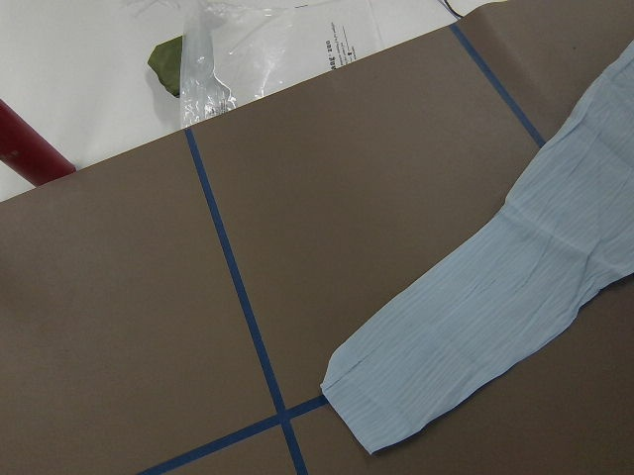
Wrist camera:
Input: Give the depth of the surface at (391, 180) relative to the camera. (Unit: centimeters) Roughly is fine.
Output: Approx. 57 cm
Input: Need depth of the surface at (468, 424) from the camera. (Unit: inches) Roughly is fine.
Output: Approx. 18 in
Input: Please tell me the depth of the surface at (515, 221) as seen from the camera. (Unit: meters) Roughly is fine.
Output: Approx. 0.52 m
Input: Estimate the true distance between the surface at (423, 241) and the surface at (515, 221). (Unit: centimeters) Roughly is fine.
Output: Approx. 11 cm
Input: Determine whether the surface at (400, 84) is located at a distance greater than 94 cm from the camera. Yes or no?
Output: No
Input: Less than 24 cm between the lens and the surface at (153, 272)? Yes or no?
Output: No
